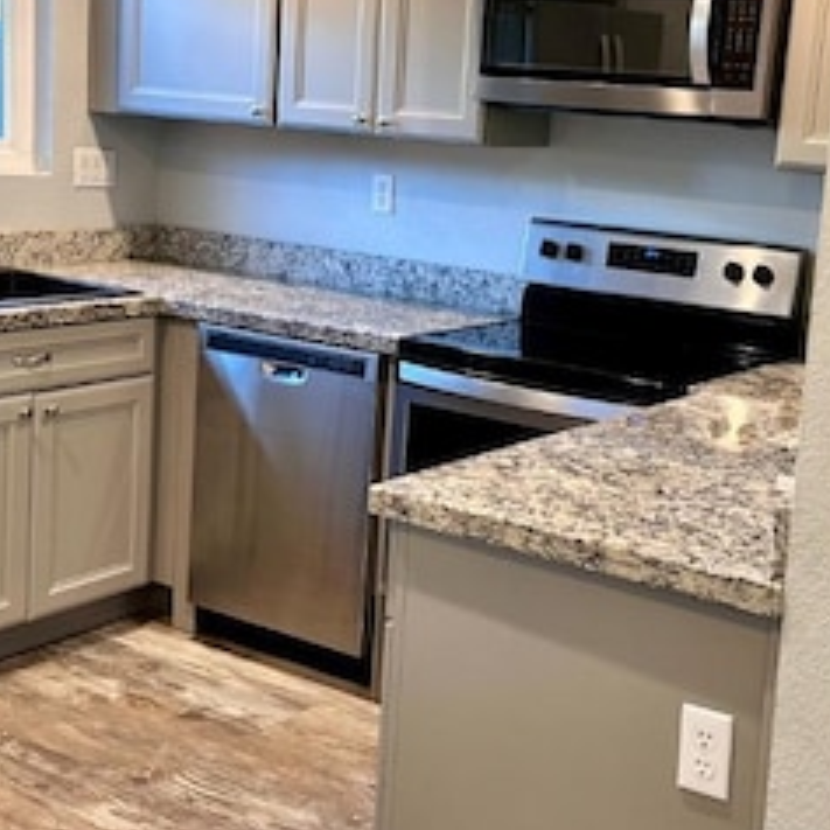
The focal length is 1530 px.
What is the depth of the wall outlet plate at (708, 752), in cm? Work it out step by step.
Endpoints: (708, 707), (702, 799)
True size ≈ 11.3 cm
Size in pixels = √((708 - 702)² + (799 - 707)²) = 92 px
Distance from the camera = focal length × true size / size in pixels = 1530 × 11.3 / 92 = 187.9 cm
